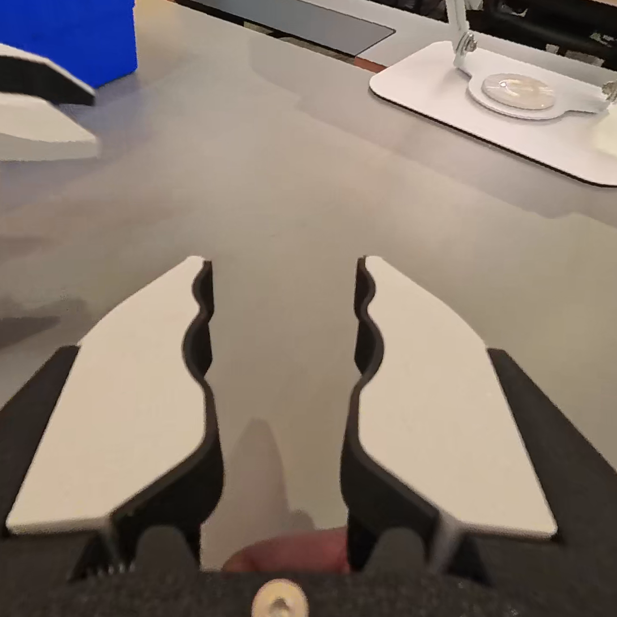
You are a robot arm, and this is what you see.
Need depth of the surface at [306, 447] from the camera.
~193 millimetres
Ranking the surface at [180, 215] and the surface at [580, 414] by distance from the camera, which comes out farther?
the surface at [180, 215]
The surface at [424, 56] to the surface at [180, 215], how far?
~326 millimetres
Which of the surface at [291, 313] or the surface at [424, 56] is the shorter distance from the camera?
the surface at [291, 313]
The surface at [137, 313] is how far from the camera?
~99 millimetres
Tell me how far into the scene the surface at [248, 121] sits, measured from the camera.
~355 millimetres
